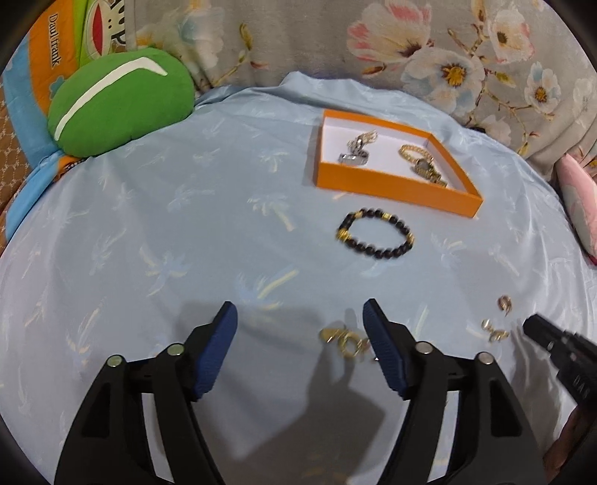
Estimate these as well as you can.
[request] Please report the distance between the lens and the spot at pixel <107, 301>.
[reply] 124 millimetres
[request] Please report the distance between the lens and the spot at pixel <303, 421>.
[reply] 95 millimetres
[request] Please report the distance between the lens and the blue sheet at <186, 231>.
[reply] 178 millimetres
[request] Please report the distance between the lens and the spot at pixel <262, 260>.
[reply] 166 millimetres
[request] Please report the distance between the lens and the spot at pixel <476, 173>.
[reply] 305 millimetres
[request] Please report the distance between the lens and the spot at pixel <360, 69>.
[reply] 390 millimetres
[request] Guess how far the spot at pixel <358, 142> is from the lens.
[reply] 289 millimetres
